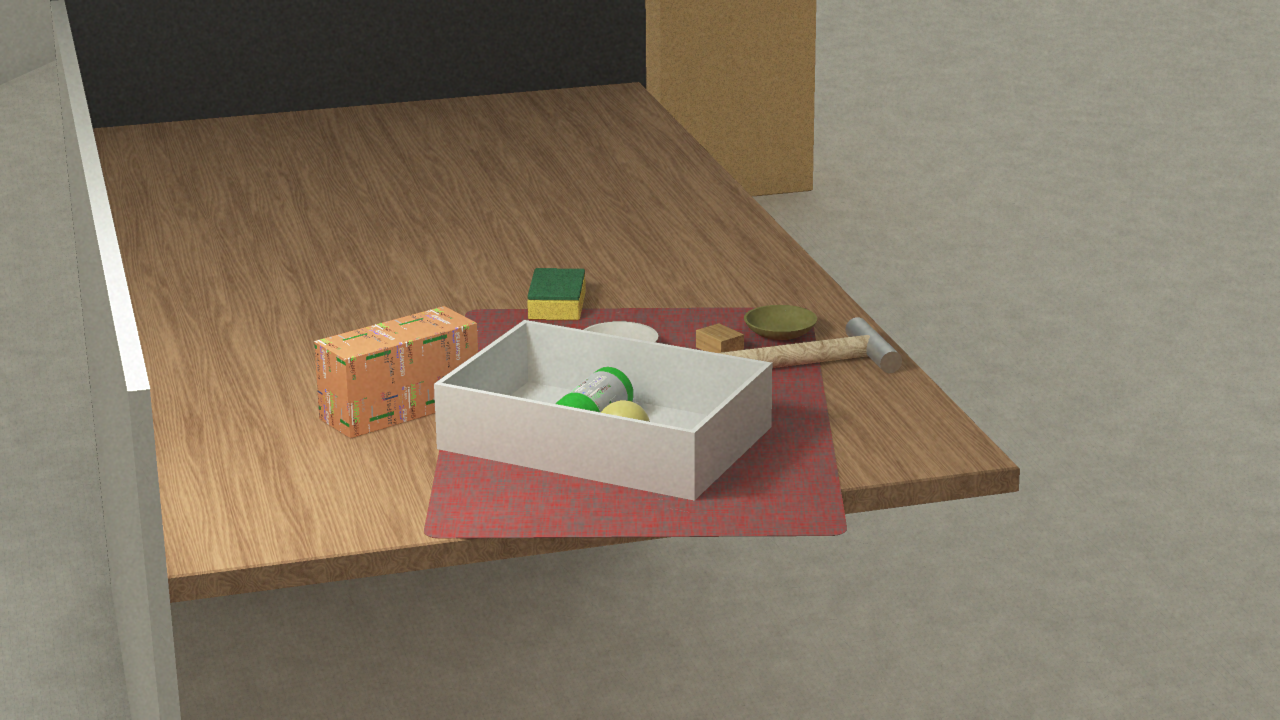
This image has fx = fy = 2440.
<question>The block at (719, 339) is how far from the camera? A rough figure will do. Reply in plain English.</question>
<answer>The block at (719, 339) appears at a camera distance of 2.8 metres.</answer>
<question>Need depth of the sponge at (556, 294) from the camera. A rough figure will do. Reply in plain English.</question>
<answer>Relative to the camera, the sponge at (556, 294) sits at a depth of 2.9 metres.</answer>
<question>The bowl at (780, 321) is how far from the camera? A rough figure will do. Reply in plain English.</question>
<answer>The depth of the bowl at (780, 321) is 2.9 metres.</answer>
